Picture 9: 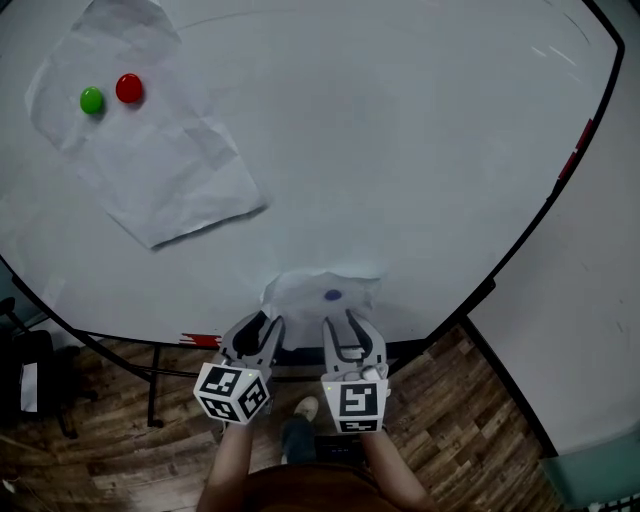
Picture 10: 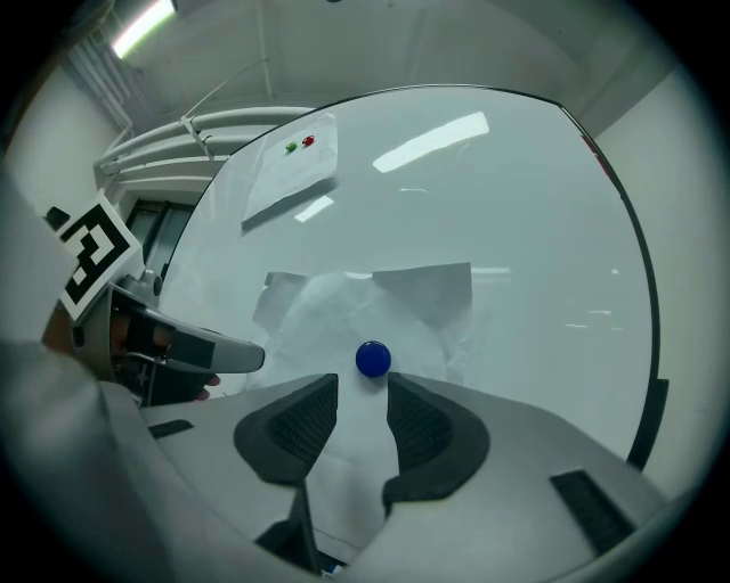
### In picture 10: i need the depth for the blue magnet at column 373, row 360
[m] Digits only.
0.13

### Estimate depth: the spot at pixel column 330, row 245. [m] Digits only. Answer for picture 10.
0.19

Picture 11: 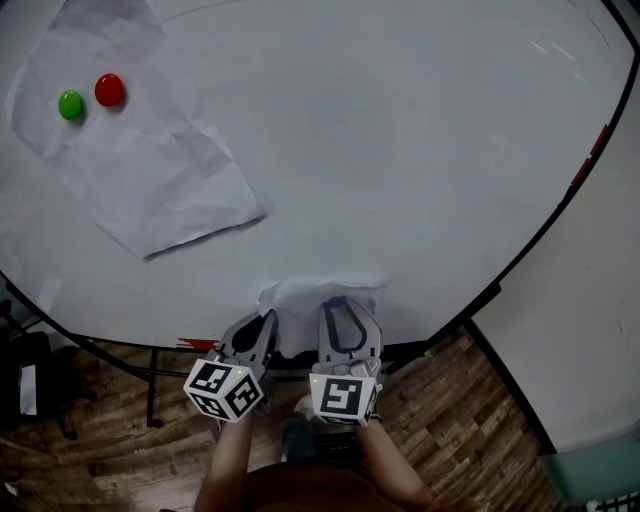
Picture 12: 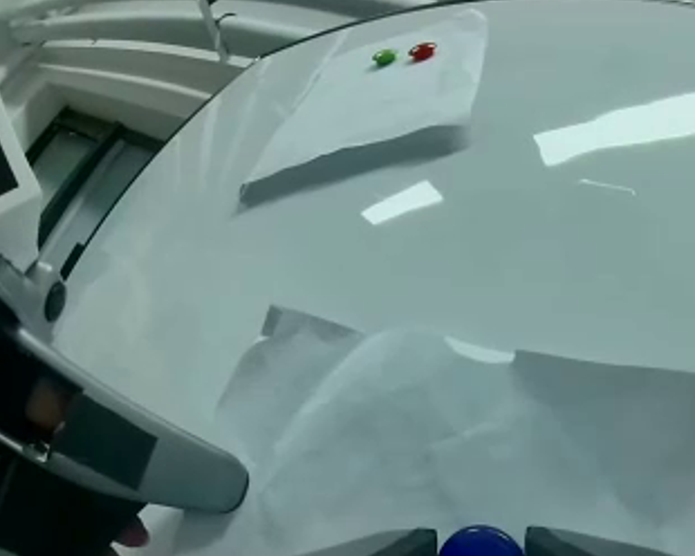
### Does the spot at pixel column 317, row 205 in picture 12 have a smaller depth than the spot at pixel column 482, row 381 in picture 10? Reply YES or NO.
NO

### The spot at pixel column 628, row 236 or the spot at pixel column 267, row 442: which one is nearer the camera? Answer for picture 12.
spot at pixel column 628, row 236

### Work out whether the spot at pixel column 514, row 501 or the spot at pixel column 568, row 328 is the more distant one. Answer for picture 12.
spot at pixel column 568, row 328

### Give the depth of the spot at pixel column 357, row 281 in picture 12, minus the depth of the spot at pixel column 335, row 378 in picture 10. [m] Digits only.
0.08

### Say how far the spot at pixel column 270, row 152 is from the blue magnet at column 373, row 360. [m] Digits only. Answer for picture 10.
0.53

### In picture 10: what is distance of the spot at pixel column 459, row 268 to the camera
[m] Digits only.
0.14

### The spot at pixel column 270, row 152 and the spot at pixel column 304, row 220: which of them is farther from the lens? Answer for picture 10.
spot at pixel column 270, row 152

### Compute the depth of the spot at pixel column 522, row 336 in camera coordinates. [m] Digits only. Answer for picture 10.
0.11

